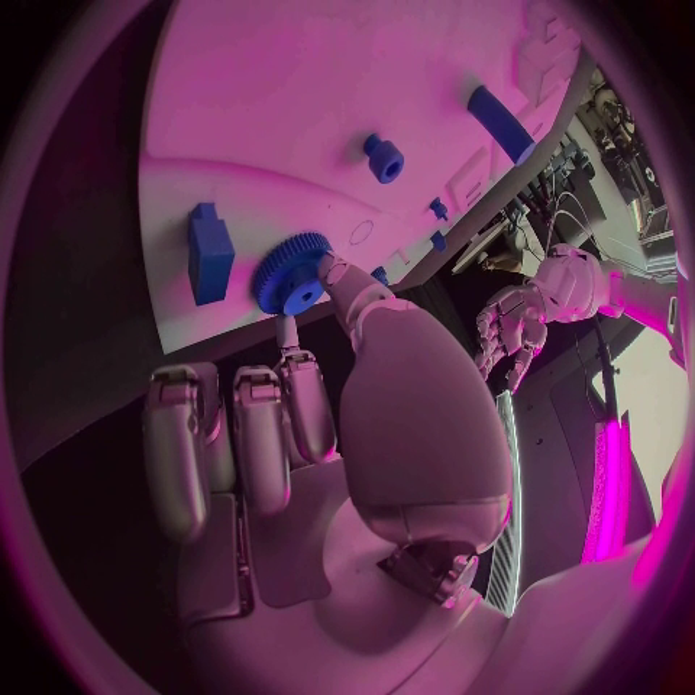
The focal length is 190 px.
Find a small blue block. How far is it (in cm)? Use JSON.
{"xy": [210, 249], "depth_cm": 5.1}
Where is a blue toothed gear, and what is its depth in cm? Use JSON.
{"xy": [285, 281], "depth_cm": 11.2}
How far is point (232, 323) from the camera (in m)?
0.14
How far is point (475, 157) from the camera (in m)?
0.12
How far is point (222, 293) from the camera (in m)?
0.07
